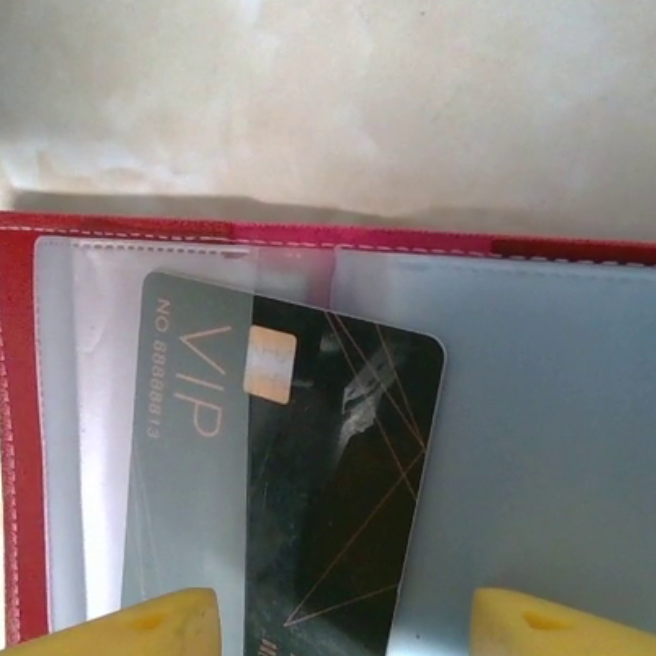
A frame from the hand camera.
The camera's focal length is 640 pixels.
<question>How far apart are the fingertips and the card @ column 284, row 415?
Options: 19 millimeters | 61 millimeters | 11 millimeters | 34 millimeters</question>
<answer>34 millimeters</answer>
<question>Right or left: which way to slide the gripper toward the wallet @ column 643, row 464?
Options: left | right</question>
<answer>right</answer>
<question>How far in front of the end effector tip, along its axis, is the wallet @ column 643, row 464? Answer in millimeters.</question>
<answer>6 millimeters</answer>
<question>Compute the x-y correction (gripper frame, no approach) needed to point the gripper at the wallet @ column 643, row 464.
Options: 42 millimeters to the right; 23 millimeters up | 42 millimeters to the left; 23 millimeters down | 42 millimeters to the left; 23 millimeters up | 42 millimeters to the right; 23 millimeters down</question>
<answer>42 millimeters to the right; 23 millimeters up</answer>
